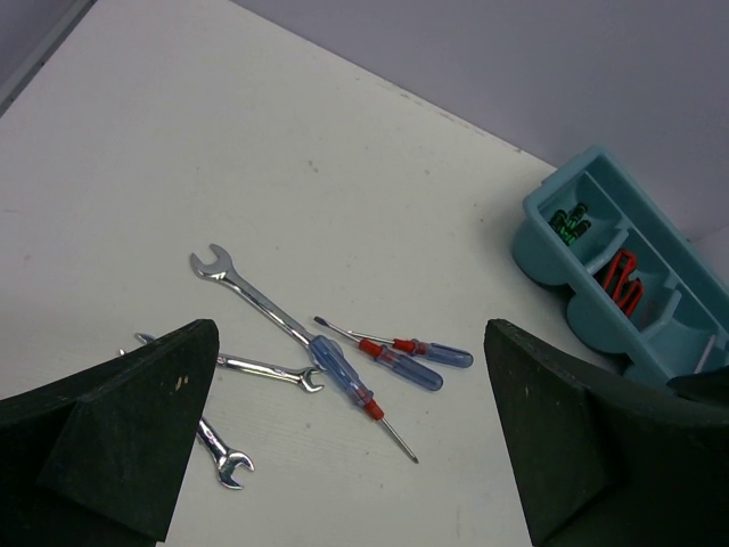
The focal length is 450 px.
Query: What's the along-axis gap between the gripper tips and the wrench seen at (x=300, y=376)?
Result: about 11.7 centimetres
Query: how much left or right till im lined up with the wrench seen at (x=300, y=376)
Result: 5.9 centimetres left
